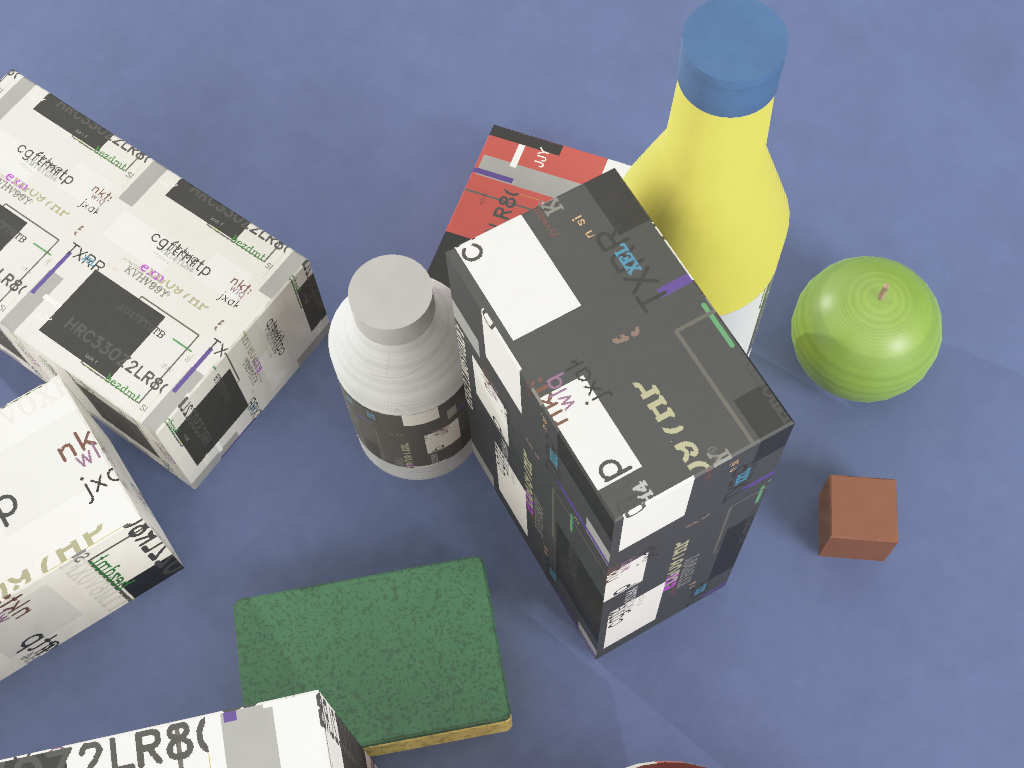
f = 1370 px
- Say the depth of the bottle seen at (402,369). Spell it out.
- Four hundred ninety-seven millimetres.
- Please tell me whether point (217,452) or point (414,268) is farther from the camera.
- Point (217,452).
- The sponge seen at (383,654) or point (260,18), farther from camera?
- Point (260,18).
- please estimate depth for the box seen at (141,287)
Spell it out.
- Five hundred forty-nine millimetres.
